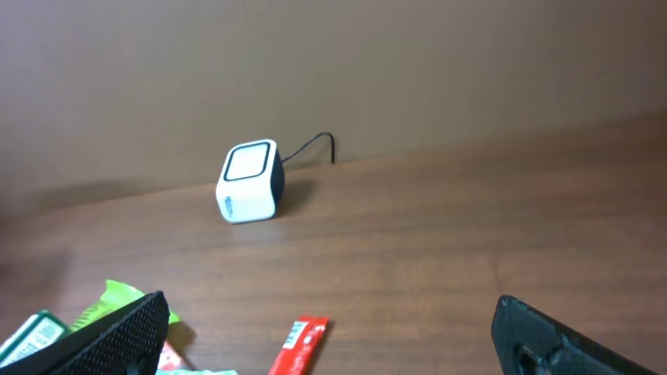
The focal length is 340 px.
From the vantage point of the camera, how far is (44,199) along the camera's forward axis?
81.4cm

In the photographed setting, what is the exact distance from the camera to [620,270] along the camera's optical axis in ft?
0.960

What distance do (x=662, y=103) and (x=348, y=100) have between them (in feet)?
1.579

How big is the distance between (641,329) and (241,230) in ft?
1.461

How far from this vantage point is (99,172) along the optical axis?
747 millimetres

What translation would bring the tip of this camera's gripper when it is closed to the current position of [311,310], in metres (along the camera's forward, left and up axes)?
(0.241, 0.019, -0.089)

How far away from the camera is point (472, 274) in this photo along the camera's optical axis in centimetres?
32.8

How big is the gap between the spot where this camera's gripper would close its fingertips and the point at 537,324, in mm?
51

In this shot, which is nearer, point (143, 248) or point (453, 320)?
point (453, 320)

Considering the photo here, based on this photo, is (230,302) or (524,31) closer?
(230,302)

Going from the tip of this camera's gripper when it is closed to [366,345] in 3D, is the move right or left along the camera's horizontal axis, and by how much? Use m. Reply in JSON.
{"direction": "right", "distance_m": 0.031}

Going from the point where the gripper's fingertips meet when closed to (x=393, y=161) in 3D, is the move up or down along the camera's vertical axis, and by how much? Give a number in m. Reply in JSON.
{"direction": "up", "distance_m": 0.078}

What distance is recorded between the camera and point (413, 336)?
284 millimetres

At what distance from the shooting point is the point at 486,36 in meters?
0.504

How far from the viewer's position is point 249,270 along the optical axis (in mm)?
416

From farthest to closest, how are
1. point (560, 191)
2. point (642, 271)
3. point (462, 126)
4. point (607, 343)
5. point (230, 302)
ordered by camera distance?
point (462, 126)
point (560, 191)
point (230, 302)
point (642, 271)
point (607, 343)

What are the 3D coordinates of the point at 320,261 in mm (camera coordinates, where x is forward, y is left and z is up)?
(398, 11, -89)

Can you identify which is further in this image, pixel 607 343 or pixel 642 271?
pixel 642 271

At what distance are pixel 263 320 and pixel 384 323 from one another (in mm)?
122

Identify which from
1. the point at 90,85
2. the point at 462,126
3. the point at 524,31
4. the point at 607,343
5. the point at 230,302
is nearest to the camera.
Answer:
the point at 607,343

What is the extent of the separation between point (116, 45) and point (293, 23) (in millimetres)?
327

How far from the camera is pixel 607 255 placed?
309mm

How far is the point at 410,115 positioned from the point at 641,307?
1.312ft

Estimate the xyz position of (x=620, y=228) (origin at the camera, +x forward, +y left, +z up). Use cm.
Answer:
(33.2, -28.9, -4.2)

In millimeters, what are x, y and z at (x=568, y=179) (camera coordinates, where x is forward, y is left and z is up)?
(422, -300, 9)

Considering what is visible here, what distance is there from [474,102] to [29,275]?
0.773 metres

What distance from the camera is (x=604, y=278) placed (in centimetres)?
28.9
